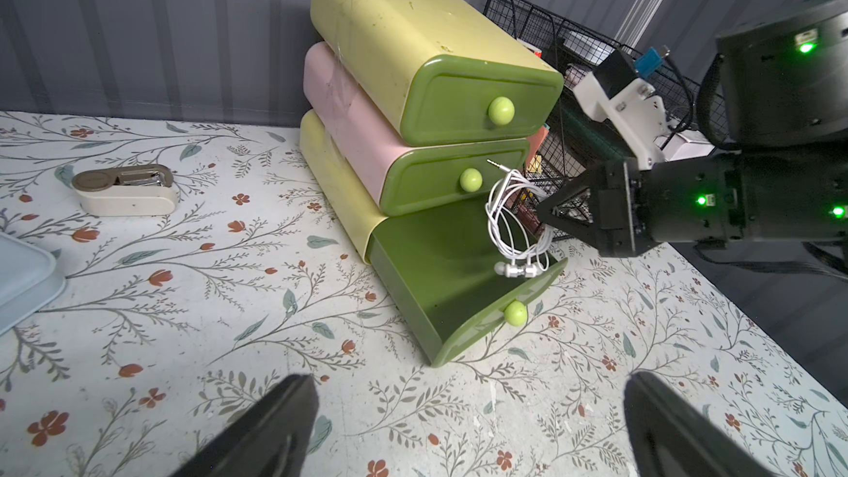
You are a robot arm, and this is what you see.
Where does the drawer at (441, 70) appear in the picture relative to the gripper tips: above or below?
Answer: Above
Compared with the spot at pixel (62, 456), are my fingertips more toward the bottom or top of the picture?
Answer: Top
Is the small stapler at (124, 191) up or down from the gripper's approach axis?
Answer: Down
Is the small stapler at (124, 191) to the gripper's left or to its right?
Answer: Left
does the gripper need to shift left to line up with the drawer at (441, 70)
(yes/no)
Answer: Yes
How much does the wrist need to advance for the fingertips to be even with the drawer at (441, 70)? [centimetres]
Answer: 19.0 cm
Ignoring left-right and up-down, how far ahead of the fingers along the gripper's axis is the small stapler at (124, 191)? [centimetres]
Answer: 20.4 cm
